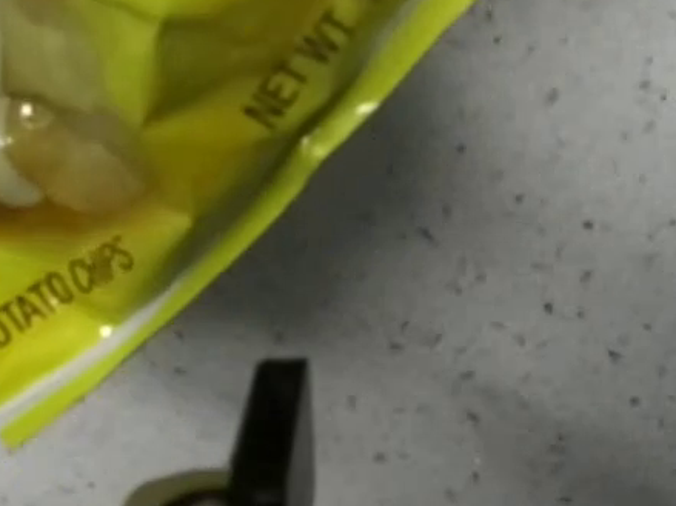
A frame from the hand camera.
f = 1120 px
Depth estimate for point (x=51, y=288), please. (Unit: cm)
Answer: 17.8
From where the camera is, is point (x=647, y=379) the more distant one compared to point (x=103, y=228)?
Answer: yes
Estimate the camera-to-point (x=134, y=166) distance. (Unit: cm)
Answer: 16.2
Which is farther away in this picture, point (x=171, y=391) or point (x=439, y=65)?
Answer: point (x=171, y=391)
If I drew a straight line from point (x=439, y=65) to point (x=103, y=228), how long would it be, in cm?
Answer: 7.4
